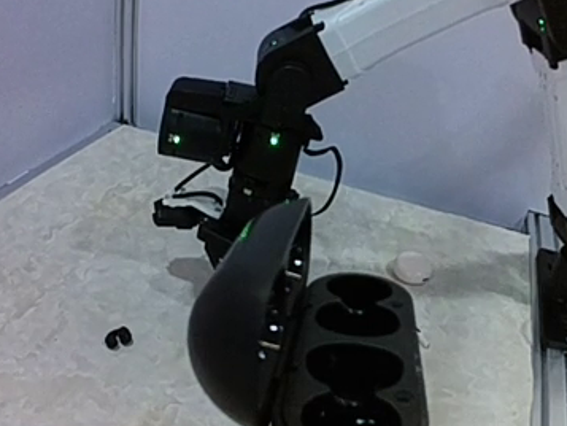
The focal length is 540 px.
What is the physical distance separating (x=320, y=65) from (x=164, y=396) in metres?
0.31

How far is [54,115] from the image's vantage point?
0.80 metres

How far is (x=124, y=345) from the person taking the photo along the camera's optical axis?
506 mm

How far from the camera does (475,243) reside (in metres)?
0.71

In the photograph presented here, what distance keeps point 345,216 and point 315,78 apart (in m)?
0.35

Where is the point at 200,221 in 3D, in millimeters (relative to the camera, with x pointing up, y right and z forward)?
(-8, -77, 503)

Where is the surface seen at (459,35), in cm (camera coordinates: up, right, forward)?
(25.2, 24.9, 71.2)

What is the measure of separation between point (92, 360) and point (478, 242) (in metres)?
0.52

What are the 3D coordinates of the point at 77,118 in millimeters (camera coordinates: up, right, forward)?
(154, -351, 862)

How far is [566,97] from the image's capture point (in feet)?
1.44

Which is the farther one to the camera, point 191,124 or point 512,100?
point 512,100

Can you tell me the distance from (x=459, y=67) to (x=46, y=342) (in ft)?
2.10

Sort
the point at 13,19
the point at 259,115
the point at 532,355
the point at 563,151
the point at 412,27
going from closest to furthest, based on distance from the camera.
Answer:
the point at 412,27
the point at 259,115
the point at 563,151
the point at 532,355
the point at 13,19

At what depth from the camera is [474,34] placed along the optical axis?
70.2 centimetres

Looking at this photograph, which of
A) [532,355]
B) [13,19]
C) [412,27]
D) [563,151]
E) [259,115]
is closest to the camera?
[412,27]

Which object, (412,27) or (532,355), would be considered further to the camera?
(532,355)

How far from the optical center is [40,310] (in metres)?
0.53

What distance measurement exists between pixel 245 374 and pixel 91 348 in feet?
1.55

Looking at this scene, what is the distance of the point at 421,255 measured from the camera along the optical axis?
683 millimetres

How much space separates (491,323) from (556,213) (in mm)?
145

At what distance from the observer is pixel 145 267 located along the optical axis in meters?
0.61

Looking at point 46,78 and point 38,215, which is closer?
point 38,215

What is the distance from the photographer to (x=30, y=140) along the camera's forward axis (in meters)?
0.77
